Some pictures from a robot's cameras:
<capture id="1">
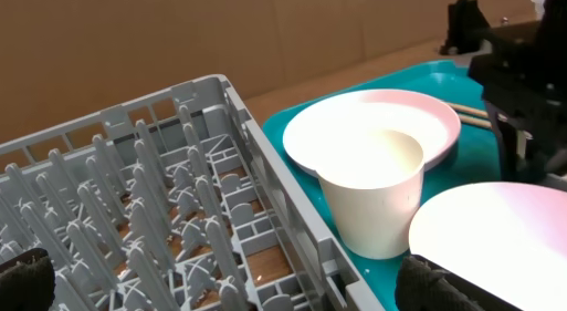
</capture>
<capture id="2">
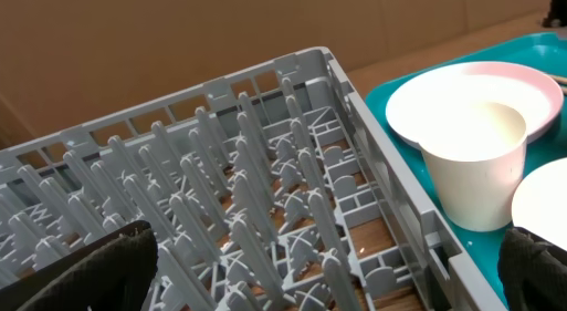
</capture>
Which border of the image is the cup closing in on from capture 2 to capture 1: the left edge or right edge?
left edge
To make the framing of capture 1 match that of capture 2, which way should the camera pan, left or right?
left
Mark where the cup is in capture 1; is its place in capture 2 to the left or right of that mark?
right
